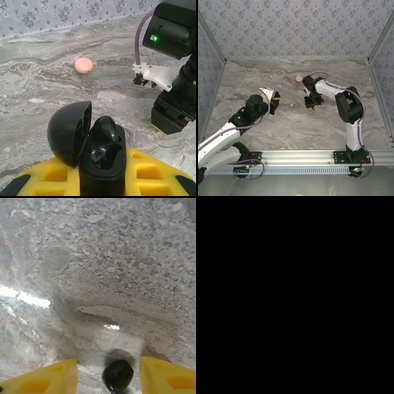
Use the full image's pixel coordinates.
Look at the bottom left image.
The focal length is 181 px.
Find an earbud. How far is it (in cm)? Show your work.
Pixel: (117, 373)
Edges: (108, 390), (133, 372)
Size in pixels = √((133 - 108)² + (390 - 372)²) = 31 px
Actual size ≈ 1.6 cm
Depth = focal length × actual size / size in pixels = 181 × 1.6 / 31 = 9.3 cm
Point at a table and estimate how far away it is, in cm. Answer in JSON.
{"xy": [119, 256], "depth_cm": 7.3}
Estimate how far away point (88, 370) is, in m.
0.101
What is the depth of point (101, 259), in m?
0.074
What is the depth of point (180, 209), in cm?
6.4
